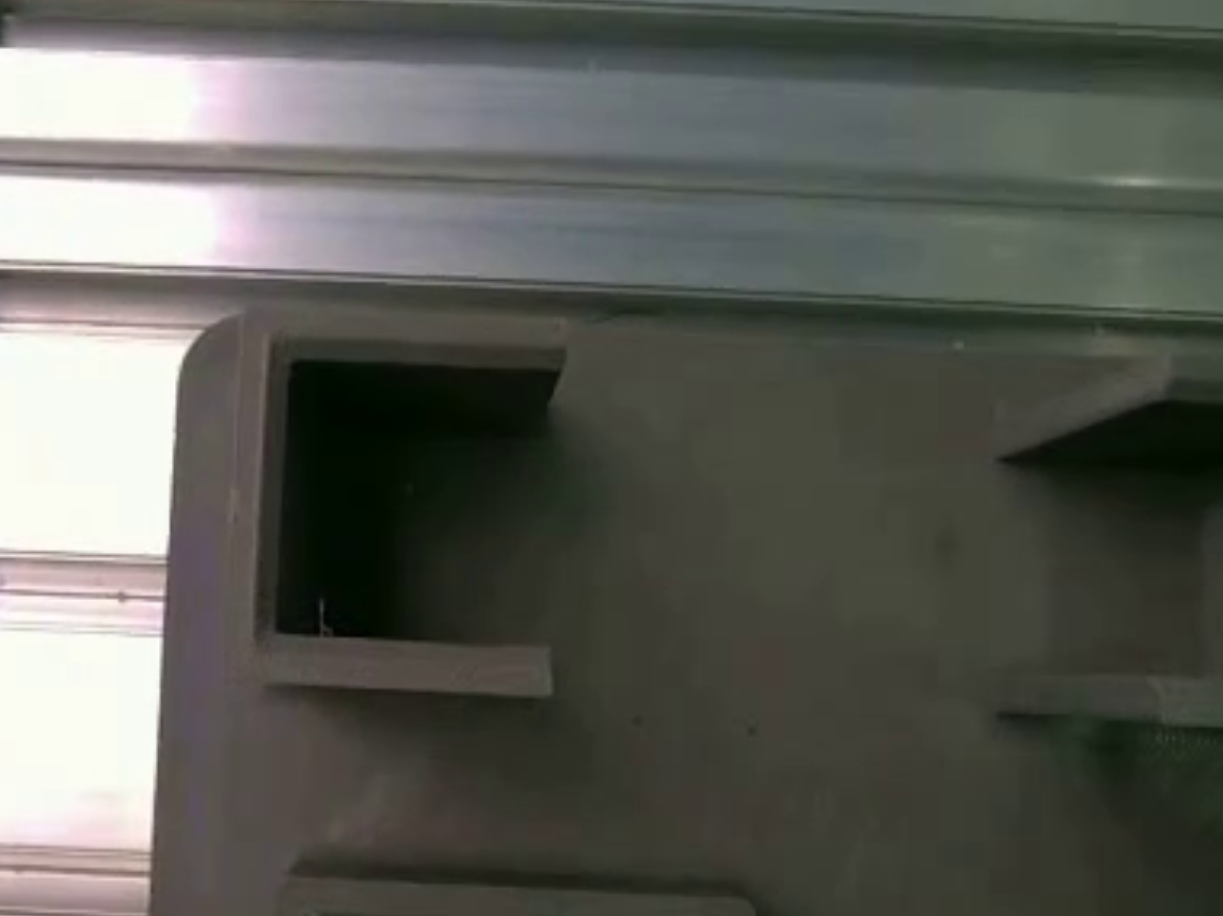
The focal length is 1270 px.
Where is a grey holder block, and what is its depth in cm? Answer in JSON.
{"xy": [344, 392], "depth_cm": 14.5}
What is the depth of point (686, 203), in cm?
17.4
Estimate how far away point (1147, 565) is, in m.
0.164
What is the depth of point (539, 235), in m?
0.174
